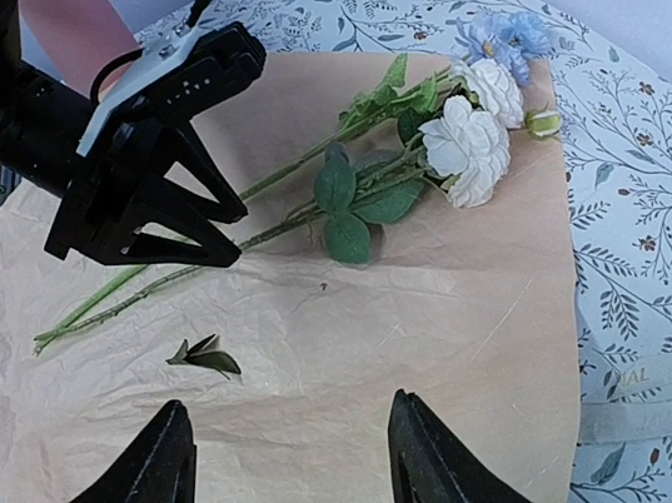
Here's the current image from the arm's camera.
If the camera may only move in a straight line, which of the pink vase or the green leaf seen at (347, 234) is the longer trip to bump?

The pink vase.

Starting your eye at the green leaf in the image and moving it to the pink vase, does your gaze move right or left?

Left.

Hit the pink vase sideways toward the nearest side edge of the frame. Which way is that, right or left?

Left.

If this photo were cut into a left photo and a right photo, which one, left or right, would the paper seen at (457, 318) mostly be missing from?

Left.

Pushing the paper seen at (457, 318) rightward: does that bring it nearer the image centre?

No.

